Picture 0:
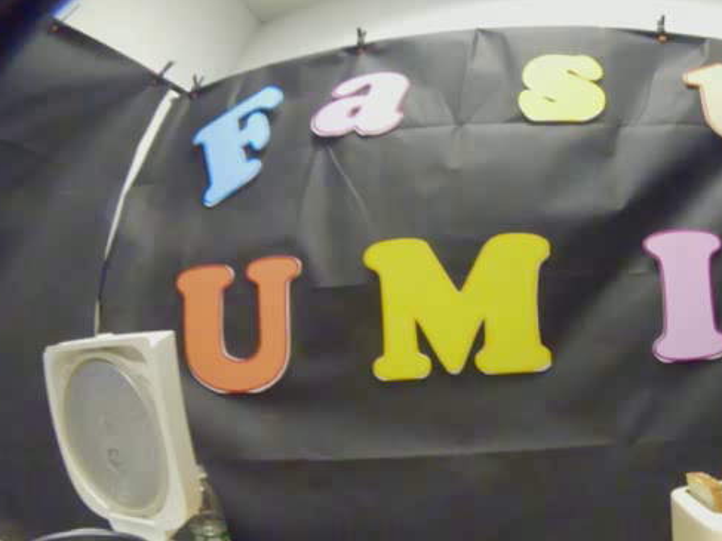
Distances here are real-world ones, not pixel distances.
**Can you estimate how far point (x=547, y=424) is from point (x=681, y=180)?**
Roughly 26.1 inches.

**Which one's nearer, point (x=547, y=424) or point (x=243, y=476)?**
Point (x=547, y=424).

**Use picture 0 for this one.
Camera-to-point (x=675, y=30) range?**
Roughly 39.2 inches.

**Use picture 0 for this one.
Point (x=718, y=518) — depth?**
Roughly 12.5 inches.

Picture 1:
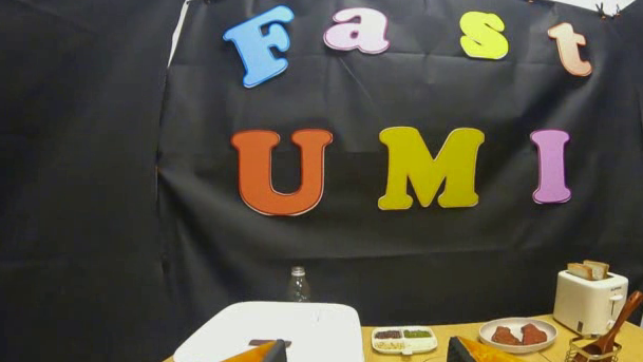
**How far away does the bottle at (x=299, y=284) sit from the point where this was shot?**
Roughly 29.2 inches.

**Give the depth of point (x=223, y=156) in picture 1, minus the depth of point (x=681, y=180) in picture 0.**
10.0 inches.

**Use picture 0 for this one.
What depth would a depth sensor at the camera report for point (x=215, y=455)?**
Roughly 38.6 inches.

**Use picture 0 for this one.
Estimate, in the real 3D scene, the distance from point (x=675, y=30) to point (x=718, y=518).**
Roughly 53.8 inches.

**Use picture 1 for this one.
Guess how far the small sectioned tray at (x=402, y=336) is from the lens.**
Roughly 29.2 inches.

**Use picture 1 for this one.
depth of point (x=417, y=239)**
Roughly 41.2 inches.

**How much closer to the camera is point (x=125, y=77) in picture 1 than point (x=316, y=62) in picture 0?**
12.8 inches.

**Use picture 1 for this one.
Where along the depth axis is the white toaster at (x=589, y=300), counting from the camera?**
Roughly 22.0 inches.

